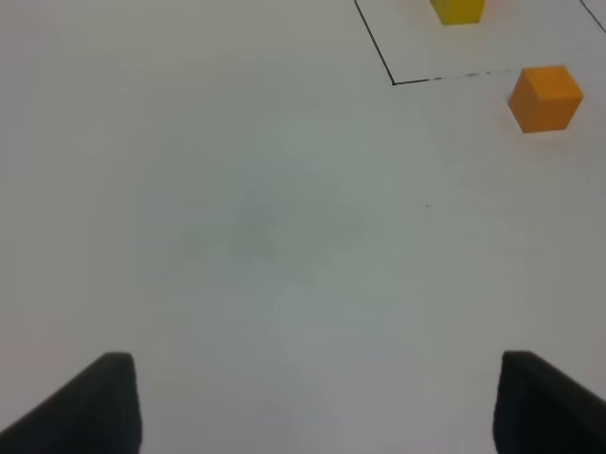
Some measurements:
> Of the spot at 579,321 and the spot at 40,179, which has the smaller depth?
the spot at 579,321
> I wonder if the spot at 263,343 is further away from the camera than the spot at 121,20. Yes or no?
no
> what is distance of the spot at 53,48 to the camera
55.7cm
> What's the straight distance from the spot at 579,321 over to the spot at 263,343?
21.1cm
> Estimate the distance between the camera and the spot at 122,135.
48.9cm
